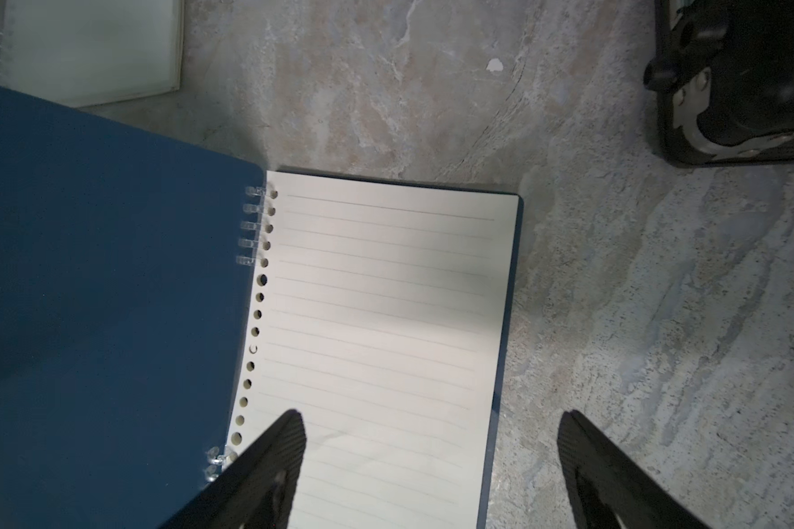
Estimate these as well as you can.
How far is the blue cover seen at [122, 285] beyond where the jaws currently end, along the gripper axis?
3.7 cm
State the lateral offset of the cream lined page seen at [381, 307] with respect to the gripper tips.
left: 2.6 cm
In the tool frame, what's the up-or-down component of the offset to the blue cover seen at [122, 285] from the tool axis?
up: 2.6 cm
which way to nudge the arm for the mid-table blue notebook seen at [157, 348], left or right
left
